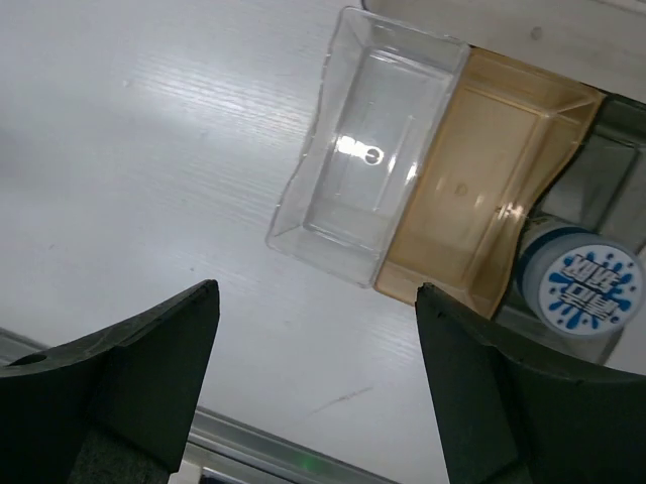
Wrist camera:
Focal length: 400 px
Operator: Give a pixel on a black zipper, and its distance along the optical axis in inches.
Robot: not in this picture
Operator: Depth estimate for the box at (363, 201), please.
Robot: 12.6 inches
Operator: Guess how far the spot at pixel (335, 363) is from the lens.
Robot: 14.0 inches
